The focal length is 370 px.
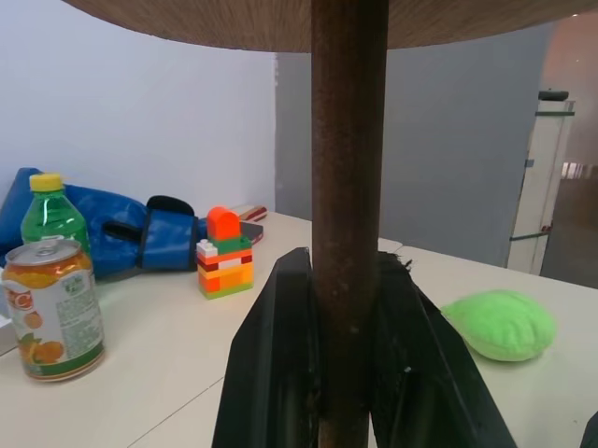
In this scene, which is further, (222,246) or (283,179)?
(283,179)

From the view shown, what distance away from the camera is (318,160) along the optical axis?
2.63 inches

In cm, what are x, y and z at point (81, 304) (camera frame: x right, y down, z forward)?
(-18.0, 6.4, 30.6)

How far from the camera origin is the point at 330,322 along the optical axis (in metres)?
0.07

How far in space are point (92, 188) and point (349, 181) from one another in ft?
1.97

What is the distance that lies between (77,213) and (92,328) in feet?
0.45

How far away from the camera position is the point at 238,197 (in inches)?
33.69

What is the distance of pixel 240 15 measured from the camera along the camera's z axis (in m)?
0.09

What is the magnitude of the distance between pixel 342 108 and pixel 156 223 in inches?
19.59

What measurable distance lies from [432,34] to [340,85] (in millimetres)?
53

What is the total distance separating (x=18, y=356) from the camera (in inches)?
13.18

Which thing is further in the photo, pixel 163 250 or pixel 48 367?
pixel 163 250

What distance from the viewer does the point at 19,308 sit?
283 millimetres

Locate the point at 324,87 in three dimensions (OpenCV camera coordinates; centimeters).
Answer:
(0.5, -2.5, 6.5)

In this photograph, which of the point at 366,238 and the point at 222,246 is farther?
the point at 222,246

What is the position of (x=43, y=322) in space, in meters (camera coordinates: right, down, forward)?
(-0.199, 0.074, 0.287)

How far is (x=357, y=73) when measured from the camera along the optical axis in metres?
0.06

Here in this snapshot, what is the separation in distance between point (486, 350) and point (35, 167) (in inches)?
22.94

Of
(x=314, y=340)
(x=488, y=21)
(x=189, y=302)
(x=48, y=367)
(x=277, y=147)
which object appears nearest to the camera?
(x=314, y=340)

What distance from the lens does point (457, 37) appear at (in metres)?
0.10

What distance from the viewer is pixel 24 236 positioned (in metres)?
0.37

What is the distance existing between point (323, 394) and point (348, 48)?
65 millimetres

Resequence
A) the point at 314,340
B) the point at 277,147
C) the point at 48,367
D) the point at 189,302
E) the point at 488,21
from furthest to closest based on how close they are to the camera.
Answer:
the point at 277,147 > the point at 189,302 > the point at 48,367 > the point at 488,21 > the point at 314,340
